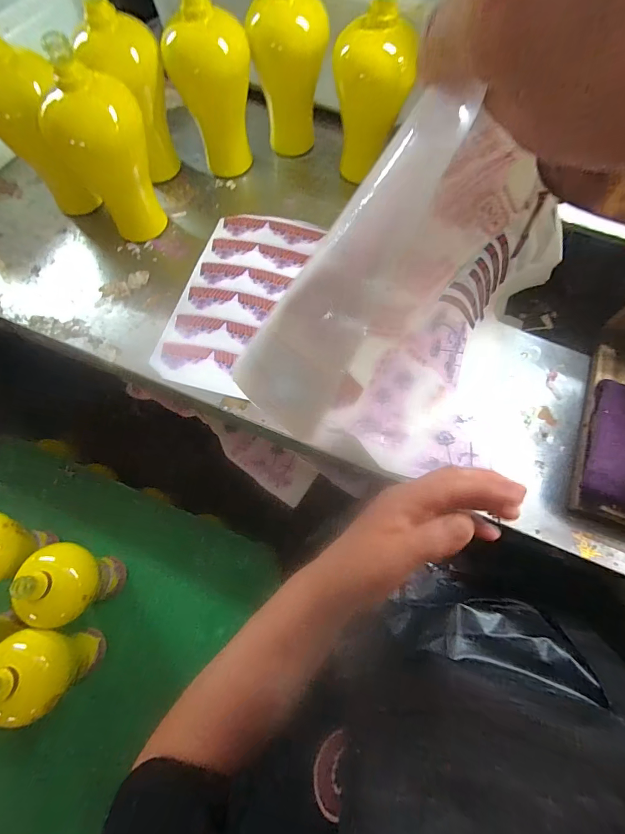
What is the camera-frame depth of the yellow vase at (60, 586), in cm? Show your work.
Opposite edges: (21, 623), (116, 559)
True span parallel to the image plane ≈ 17.5 cm
Apparent span = √((116 − 21)² + (623 − 559)²) = 115 px
Focal length ≈ 390 px
Depth = focal length × true span / apparent span = 390 × 17.5 / 115 = 59.3 cm
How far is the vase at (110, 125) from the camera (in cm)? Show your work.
Opposite edges: (50, 33), (157, 237)
True span parallel to the image plane ≈ 28.8 cm
Apparent span = √((157 − 50)² + (237 − 33)²) = 230 px
Depth = focal length × true span / apparent span = 390 × 28.8 / 230 = 48.8 cm
